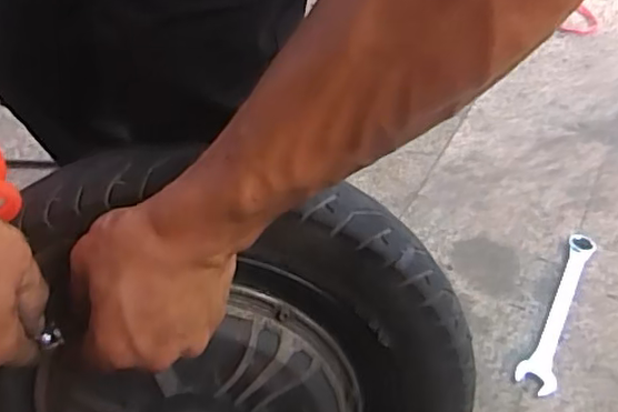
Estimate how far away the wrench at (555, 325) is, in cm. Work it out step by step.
Edges: (583, 235), (538, 397)
Physical size parallel to the image plane ≈ 19.5 cm
Size in pixels = √((583 - 538)² + (397 - 235)²) = 168 px
Focal length ≈ 660 px
Distance = focal length × physical size / size in pixels = 660 × 19.5 / 168 = 76.6 cm
